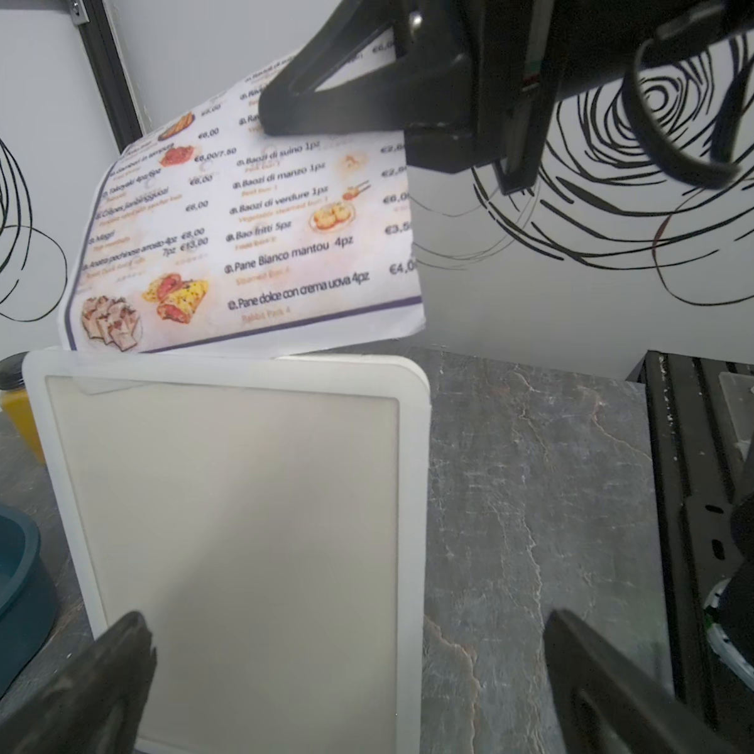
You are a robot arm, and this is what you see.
Measured only along the gripper's pointing direction, how far away from the fingertips is the curled menu in centimetres? No need to be exact. Tell me briefly.
Answer:
About 11 centimeters along the axis.
Calculate the tool-frame translation, excluding approach, that aligns the gripper with the curled menu. Measure in centimetres. No need to be exact. Answer in a sentence.
Answer:
Correction is 4 centimeters left and 6 centimeters up.
